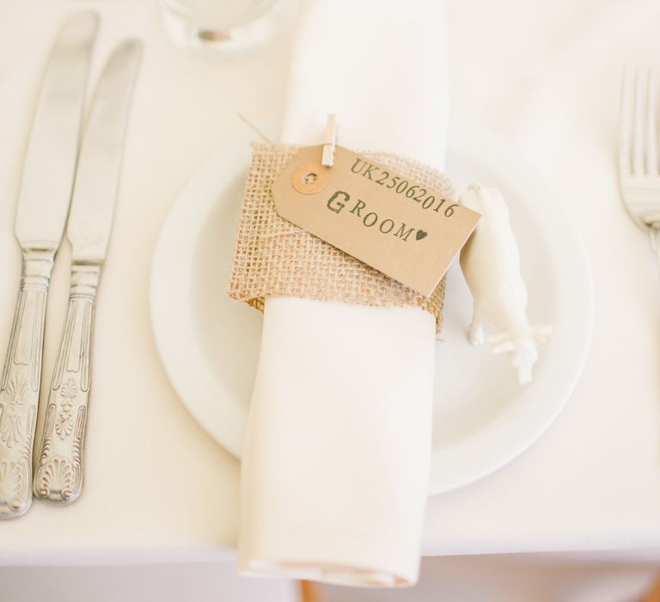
Need the silver knife at [85, 278]'s length. Say it as you would aloud.
Nine inches
The white dinner plate width? Say it as you would aloud.
Eight inches
Width of the kraft paper tag greater than 2.7 inches? Answer yes or no.
No
Verify: width of the burlap napkin wrap > 5 inches? Answer yes or no.
No
Ignoring perspective, which is bigger, the kraft paper tag or the wooden clothespin?
The kraft paper tag
Which is nearer to the camera, would you say: the white ceramic figurine or the silver knife at [85, 278]?
The white ceramic figurine
Whats the length of the white ceramic figurine
Say it as you would aloud.
Three inches
